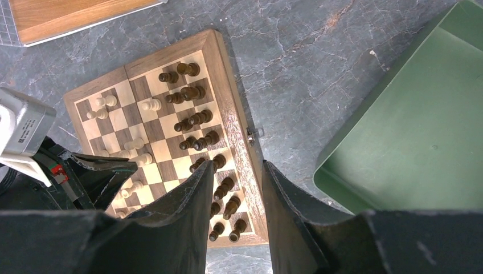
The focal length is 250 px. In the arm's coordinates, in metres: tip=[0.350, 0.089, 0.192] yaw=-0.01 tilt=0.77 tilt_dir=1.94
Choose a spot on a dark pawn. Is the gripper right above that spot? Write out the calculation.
Dark pawn: pixel (240, 225)
Spot straight below the gripper: (285, 126)
Gap right in the picture ~ -0.052 m
Gap up in the picture ~ -0.132 m
Picture right, in the arm's axes = (cos(yaw), sin(yaw)) = (cos(-0.01), sin(-0.01)) = (1.000, -0.010)
Picture up, in the arm's axes = (-sin(yaw), cos(yaw)) = (0.010, 1.000)
Move = gap right * picture right + gap up * picture up = -0.052 * (1.000, -0.010) + (-0.132) * (0.010, 1.000) = (-0.053, -0.131) m
Target = tip + move = (0.350, 0.089) + (-0.053, -0.131) = (0.297, -0.042) m
Distance to move = sqrt((-0.053)**2 + (-0.131)**2) = 0.141 m
Lined up (within 0.02 m)? 0.141 >= 0.02, so no
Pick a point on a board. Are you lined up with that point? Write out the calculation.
Board: pixel (131, 83)
Spot straight below the gripper: (285, 126)
Gap right in the picture ~ -0.214 m
Gap up in the picture ~ 0.058 m
Picture right, in the arm's axes = (cos(yaw), sin(yaw)) = (cos(-0.01), sin(-0.01)) = (1.000, -0.010)
Picture up, in the arm's axes = (-sin(yaw), cos(yaw)) = (0.010, 1.000)
Move = gap right * picture right + gap up * picture up = -0.214 * (1.000, -0.010) + 0.058 * (0.010, 1.000) = (-0.213, 0.060) m
Target = tip + move = (0.350, 0.089) + (-0.213, 0.060) = (0.137, 0.149) m
Distance to move = sqrt((-0.213)**2 + 0.060**2) = 0.221 m
Lined up (within 0.02 m)? 0.221 >= 0.02, so no
